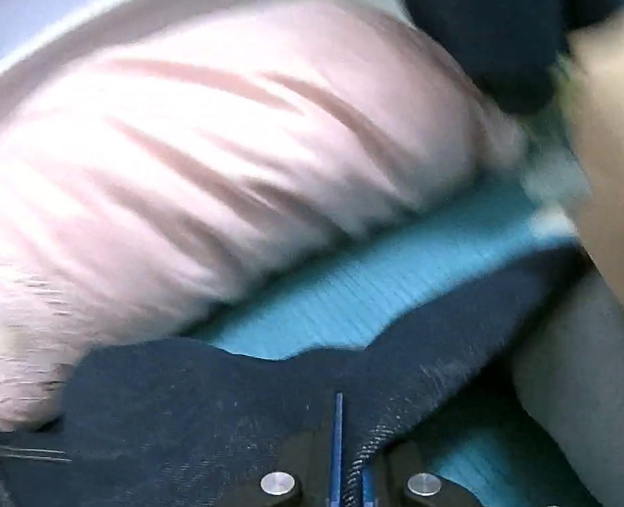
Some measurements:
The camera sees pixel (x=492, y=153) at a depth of 36.3 cm.
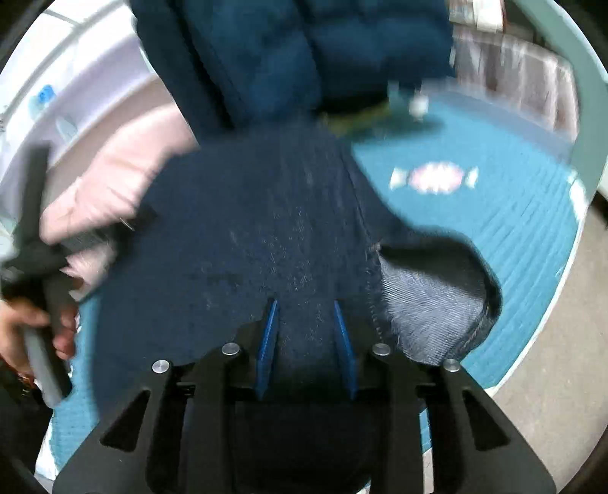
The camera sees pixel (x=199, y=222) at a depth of 18.5 cm.
